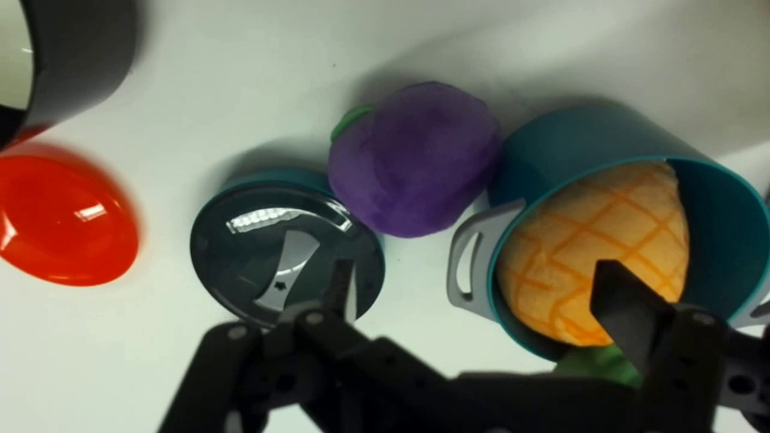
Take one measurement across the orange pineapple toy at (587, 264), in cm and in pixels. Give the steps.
Physical size ≈ 8.1 cm
Opposite edges: (513, 313), (681, 205)
Size in the image = √((681 − 513)² + (313 − 205)²) = 200 px
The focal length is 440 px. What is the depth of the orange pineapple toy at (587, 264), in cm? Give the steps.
Distance from the camera = focal length × physical size / size in the image = 440 × 8.1 / 200 = 17.8 cm
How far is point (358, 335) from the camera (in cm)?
10.5
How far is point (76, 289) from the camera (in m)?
0.309
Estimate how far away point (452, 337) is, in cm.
31.9
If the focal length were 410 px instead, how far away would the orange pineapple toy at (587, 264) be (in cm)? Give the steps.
Distance from the camera = focal length × physical size / size in the image = 410 × 8.1 / 200 = 16.6 cm
